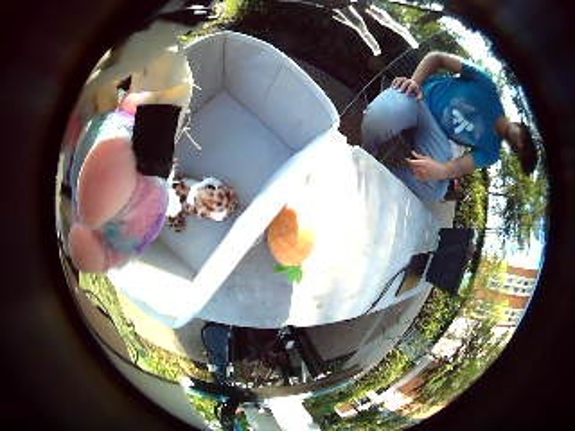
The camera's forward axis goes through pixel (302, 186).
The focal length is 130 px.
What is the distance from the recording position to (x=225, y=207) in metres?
0.19

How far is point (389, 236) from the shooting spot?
1.432 feet

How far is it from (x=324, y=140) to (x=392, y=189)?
431mm

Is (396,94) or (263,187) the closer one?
(263,187)

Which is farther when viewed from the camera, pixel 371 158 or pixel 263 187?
pixel 371 158

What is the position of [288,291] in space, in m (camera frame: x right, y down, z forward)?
(-0.029, 0.237, 0.306)

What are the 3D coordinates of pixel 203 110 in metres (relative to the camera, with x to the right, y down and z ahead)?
(-0.193, -0.180, 0.203)

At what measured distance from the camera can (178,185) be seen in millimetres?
159

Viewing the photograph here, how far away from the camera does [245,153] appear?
0.24 meters

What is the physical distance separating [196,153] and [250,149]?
0.11 metres

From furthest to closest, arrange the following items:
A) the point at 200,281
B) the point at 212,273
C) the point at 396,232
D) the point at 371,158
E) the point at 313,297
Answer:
the point at 396,232, the point at 371,158, the point at 313,297, the point at 200,281, the point at 212,273

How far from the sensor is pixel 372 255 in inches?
16.01

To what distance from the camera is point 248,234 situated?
0.401 ft

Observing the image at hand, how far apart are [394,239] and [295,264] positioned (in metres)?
0.45

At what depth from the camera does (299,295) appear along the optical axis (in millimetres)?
318

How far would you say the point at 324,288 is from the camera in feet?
1.13

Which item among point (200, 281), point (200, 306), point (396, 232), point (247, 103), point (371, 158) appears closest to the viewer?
point (200, 306)

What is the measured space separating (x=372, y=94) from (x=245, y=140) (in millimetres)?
1445

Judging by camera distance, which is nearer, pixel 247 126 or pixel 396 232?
pixel 247 126

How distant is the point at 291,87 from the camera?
146mm

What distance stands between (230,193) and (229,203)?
0.059ft

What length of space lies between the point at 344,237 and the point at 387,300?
1.815 feet

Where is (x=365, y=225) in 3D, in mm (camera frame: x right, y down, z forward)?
(200, 79, 384)
